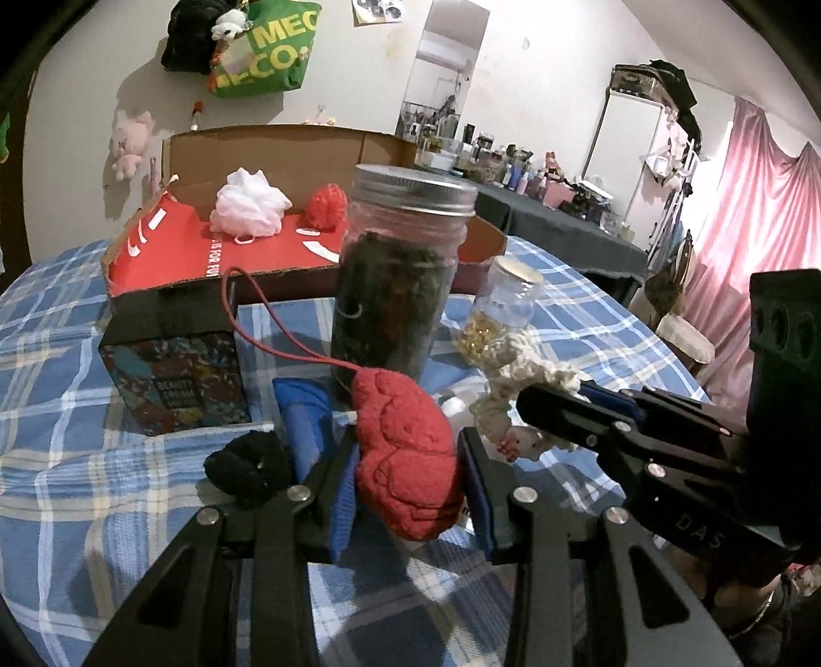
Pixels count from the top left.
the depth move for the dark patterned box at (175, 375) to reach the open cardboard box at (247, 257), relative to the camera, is farther
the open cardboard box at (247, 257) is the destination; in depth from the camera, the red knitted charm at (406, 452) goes farther
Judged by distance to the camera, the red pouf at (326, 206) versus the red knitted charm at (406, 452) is farther.
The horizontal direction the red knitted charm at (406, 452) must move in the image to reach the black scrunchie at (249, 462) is left.
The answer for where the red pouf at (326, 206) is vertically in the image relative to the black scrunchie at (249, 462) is up.
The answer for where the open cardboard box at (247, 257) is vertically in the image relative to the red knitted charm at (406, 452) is up.
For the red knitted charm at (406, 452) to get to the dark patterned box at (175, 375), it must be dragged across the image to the left.
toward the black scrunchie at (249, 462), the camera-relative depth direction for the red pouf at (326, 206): closer
